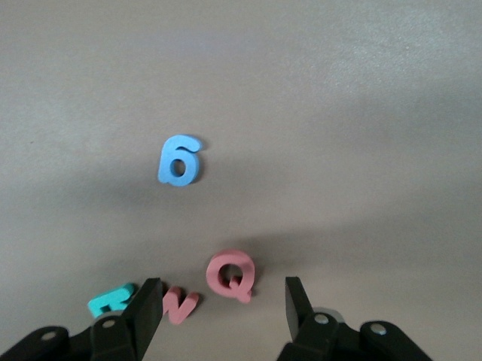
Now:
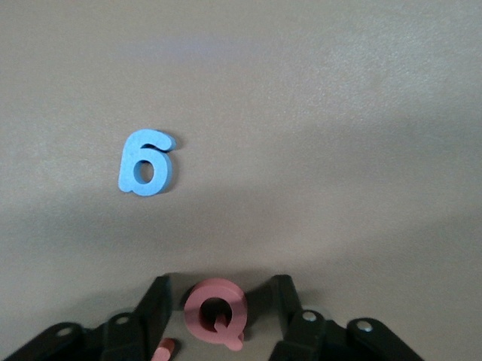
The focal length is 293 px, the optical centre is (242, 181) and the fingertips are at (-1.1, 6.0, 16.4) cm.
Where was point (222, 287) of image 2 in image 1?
[236, 256]
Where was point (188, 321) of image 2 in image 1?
[209, 280]
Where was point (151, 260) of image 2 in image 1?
[181, 234]
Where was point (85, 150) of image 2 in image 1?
[130, 149]
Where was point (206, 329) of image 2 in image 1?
[223, 286]
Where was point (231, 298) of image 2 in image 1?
[243, 265]
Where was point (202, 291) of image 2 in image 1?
[220, 259]
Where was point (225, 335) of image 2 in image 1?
[237, 291]
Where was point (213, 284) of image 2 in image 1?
[229, 254]
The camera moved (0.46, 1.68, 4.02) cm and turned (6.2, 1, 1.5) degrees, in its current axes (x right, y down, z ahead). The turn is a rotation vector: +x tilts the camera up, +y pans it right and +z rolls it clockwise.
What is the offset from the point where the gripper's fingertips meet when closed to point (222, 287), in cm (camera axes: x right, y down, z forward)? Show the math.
In image 1: (236, 256)
Lens distortion: small
With the camera's turn undone = (236, 256) rotated by (-6.2, -1, -1.5) degrees = (233, 291)
Disparity in x = 233 − 222 = 11 px
Pixels from centre = 233 − 242 = -9 px
Depth = (focal length × move right − pixels from centre × move ahead) / disparity = (293 × 0.46 − (-9) × 4.02) / 11 = (134.78 − (-36.18)) / 11 = 170.96 / 11 = 15.5 cm
Right of the camera = (x − centre x) × depth / focal length = (222 − 242) × 15.5 / 293 = -1.1 cm
Down from the camera = (y − centre y) × depth / focal length = (287 − 181) × 15.5 / 293 = 5.6 cm
Offset = (right, down, depth) − fingertips = (-1.1, 5.6, 15.5) − (-1.1, 6.0, 16.4) = (0.0, -0.4, -0.9) cm
Between the fingers? yes
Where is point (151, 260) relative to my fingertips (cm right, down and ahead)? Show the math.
In image 1: (181, 234)
Lens distortion: small
With the camera's turn undone = (181, 234) rotated by (-6.2, -1, -1.5) degrees = (176, 270)
Disparity in x = 176 − 151 = 25 px
Pixels from centre = 176 − 242 = -66 px
Depth = (focal length × move right − pixels from centre × move ahead) / disparity = (293 × 0.46 − (-66) × 4.02) / 25 = (134.78 − (-265.32)) / 25 = 400.1 / 25 = 16.0 cm
Right of the camera = (x − centre x) × depth / focal length = (151 − 242) × 16.0 / 293 = -5.0 cm
Down from the camera = (y − centre y) × depth / focal length = (260 − 181) × 16.0 / 293 = 4.3 cm
Offset = (right, down, depth) − fingertips = (-5.0, 4.3, 16.0) − (-1.1, 6.0, 16.4) = (-3.9, -1.7, -0.4) cm
Between the fingers? maybe
